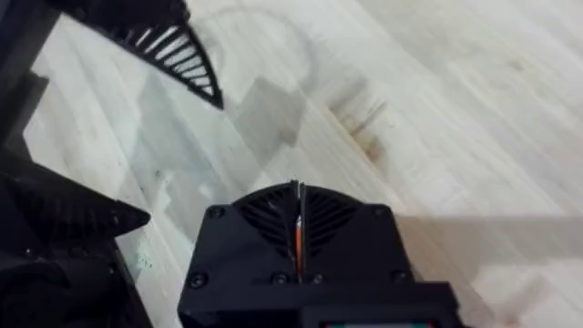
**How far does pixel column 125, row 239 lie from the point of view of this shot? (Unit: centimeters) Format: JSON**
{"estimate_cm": 38.8}

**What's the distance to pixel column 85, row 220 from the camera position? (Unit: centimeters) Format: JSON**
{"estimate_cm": 22.0}

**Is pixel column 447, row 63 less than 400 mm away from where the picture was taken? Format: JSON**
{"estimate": true}

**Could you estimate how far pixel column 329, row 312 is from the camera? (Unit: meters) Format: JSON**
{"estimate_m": 0.104}

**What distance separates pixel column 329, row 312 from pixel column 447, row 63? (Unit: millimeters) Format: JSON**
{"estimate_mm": 276}

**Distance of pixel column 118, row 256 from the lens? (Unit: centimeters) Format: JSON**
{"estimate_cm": 38.1}

